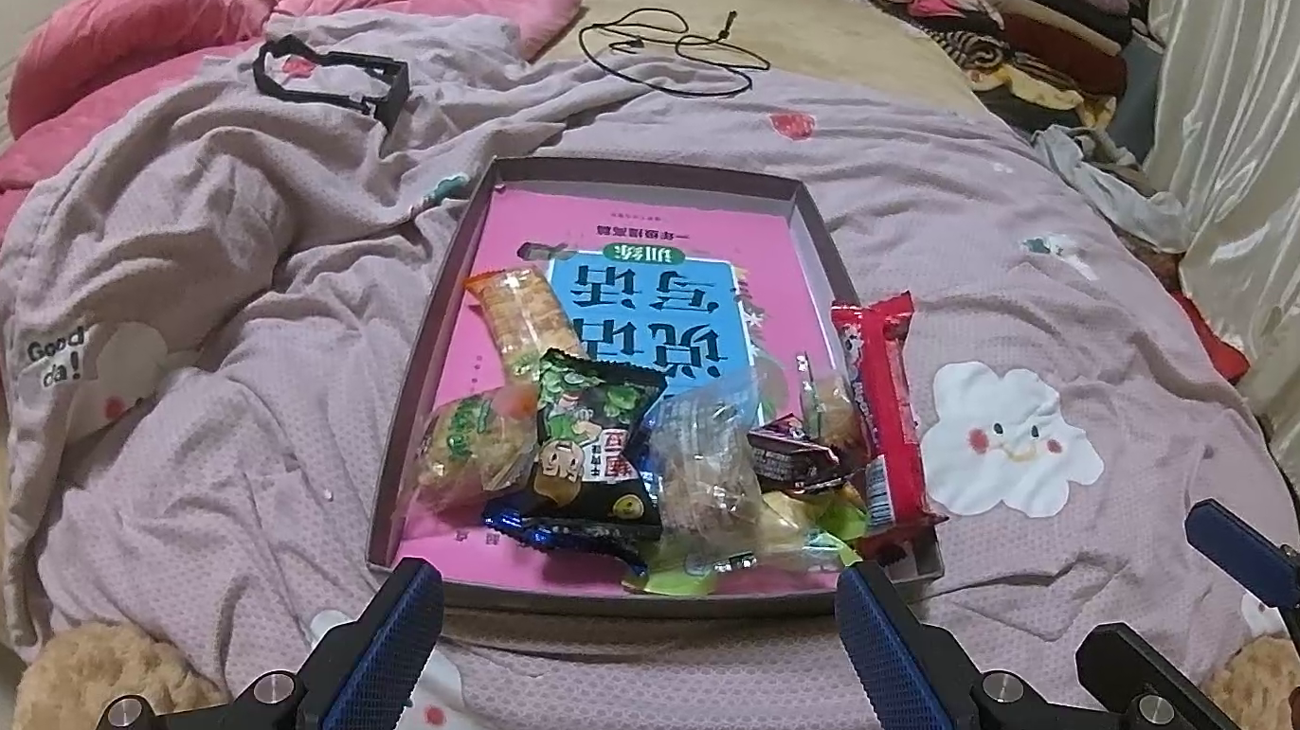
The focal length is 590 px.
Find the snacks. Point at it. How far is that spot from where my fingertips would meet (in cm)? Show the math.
Where the fingertips would meet: at (642, 562), depth ≈ 13.1 cm
Snacks: at (659, 454), depth ≈ 21.1 cm
Forward = object depth - fingertip depth = 21.1 - 13.1 = 8.0 cm
Right of the fingertips ≈ 0.6 cm
Down from the fingertips ≈ -1.8 cm
Distance = √(forward² + right² + down²) = √(8.0² + 0.6² + (-1.8)²) = 8.2 cm
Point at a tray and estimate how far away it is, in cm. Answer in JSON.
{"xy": [431, 369], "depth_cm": 26.4}
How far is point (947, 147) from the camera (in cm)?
55.2
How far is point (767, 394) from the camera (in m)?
0.29
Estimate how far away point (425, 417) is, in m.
0.25
